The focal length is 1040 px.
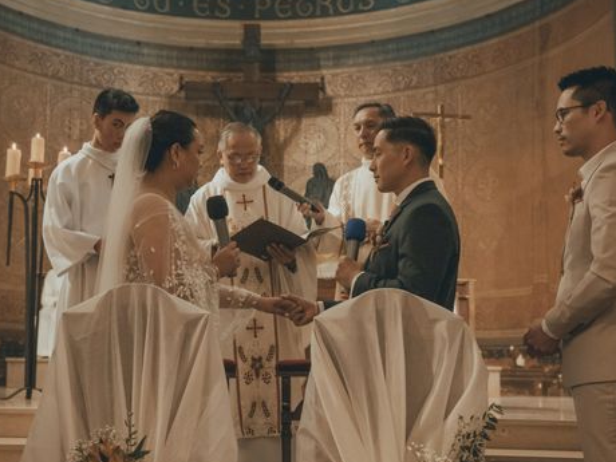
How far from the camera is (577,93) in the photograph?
3.71 meters

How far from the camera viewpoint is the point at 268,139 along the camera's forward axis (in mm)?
10984

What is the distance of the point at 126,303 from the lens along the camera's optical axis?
10.3ft

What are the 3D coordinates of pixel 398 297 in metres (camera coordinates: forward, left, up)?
(3.08, -0.27, -0.20)

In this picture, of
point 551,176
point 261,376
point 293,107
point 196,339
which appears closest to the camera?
point 196,339

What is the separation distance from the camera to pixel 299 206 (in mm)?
5134

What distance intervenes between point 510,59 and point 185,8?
3.51m

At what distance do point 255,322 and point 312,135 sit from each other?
236 inches

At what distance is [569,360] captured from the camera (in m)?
3.57

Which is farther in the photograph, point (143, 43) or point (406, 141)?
point (143, 43)

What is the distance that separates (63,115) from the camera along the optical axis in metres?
10.1

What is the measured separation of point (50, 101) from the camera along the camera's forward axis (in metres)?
9.97

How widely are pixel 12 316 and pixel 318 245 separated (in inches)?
192

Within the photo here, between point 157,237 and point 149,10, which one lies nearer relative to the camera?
point 157,237

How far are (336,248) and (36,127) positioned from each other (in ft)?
17.1

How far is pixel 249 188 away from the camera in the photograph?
5406 mm

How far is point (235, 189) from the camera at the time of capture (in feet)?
17.7

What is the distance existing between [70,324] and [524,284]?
22.4 ft

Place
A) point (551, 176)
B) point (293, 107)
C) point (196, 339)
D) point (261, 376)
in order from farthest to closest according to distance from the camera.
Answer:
point (293, 107) > point (551, 176) > point (261, 376) > point (196, 339)

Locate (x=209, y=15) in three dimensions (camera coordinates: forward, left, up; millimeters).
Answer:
(11133, 1054, 2307)

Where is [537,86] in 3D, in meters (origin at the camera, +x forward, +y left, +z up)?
(9.53, -2.07, 1.31)

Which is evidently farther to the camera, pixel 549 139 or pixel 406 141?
pixel 549 139

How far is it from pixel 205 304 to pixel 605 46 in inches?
239
